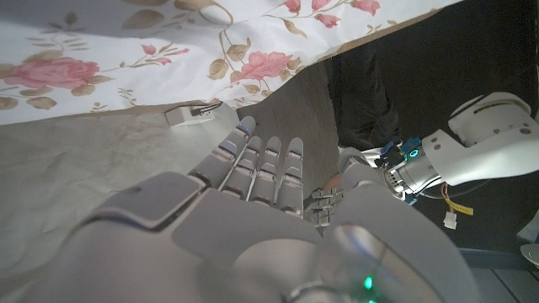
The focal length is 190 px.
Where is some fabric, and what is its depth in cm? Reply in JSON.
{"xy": [99, 55], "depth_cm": 15.6}
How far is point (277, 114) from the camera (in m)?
1.806
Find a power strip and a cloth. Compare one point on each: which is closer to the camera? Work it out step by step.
Power strip: at (180, 117), depth ≈ 56.6 cm
Cloth: at (73, 159), depth ≈ 36.8 cm
Comparison: 36.8 < 56.6
Answer: cloth
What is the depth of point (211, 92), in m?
0.271
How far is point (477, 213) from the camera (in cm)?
140.7
